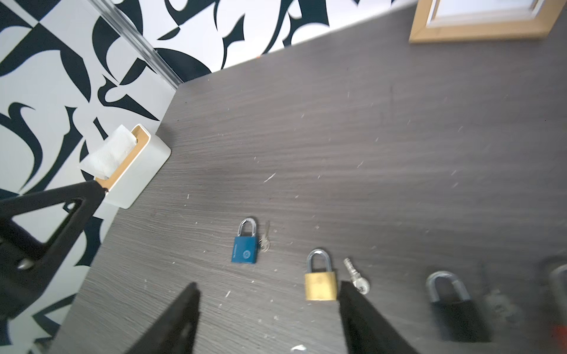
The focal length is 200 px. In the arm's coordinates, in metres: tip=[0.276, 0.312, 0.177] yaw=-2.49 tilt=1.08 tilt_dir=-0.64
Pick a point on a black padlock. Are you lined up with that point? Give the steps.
Black padlock: pixel (457, 311)
Where the gripper would land if lowered vertically: (337, 300)
Error right in the picture: about 0.100 m
Error up in the picture: about -0.009 m
Picture right, in the arm's axes = (cos(yaw), sin(yaw)) = (cos(-2.49), sin(-2.49)) = (-0.795, -0.606)
Picture up, in the arm's axes = (-sin(yaw), cos(yaw)) = (0.606, -0.795)
Move = error right * picture right + error up * picture up = 0.100 * (-0.795, -0.606) + (-0.009) * (0.606, -0.795) = (-0.085, -0.053) m
Target = tip + move = (0.276, 0.312) + (-0.085, -0.053) = (0.191, 0.259) m
Length of the move = sqrt((-0.085)^2 + (-0.053)^2) = 0.100 m
Lined up (within 0.02 m)? 0.100 >= 0.02, so no
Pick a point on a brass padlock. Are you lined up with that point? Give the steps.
Brass padlock: pixel (320, 284)
Where the gripper would land if lowered vertically: (337, 300)
Error right in the picture: about -0.016 m
Error up in the picture: about 0.016 m
Picture right, in the arm's axes = (cos(yaw), sin(yaw)) = (cos(-2.49), sin(-2.49)) = (-0.795, -0.606)
Picture up, in the arm's axes = (-sin(yaw), cos(yaw)) = (0.606, -0.795)
Move = error right * picture right + error up * picture up = -0.016 * (-0.795, -0.606) + 0.016 * (0.606, -0.795) = (0.022, -0.003) m
Target = tip + move = (0.276, 0.312) + (0.022, -0.003) = (0.298, 0.309) m
Length of the move = sqrt(0.022^2 + (-0.003)^2) = 0.022 m
Lined up (within 0.02 m)? 0.022 >= 0.02, so no
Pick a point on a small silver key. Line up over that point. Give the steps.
Small silver key: pixel (266, 239)
Where the gripper would land if lowered vertically: (337, 300)
Error right in the picture: about -0.090 m
Error up in the picture: about 0.075 m
Picture right, in the arm's axes = (cos(yaw), sin(yaw)) = (cos(-2.49), sin(-2.49)) = (-0.795, -0.606)
Picture up, in the arm's axes = (-sin(yaw), cos(yaw)) = (0.606, -0.795)
Move = error right * picture right + error up * picture up = -0.090 * (-0.795, -0.606) + 0.075 * (0.606, -0.795) = (0.117, -0.005) m
Target = tip + move = (0.276, 0.312) + (0.117, -0.005) = (0.393, 0.307) m
Length of the move = sqrt(0.117^2 + (-0.005)^2) = 0.117 m
Lined up to begin with (within 0.02 m)? 0.117 >= 0.02, so no
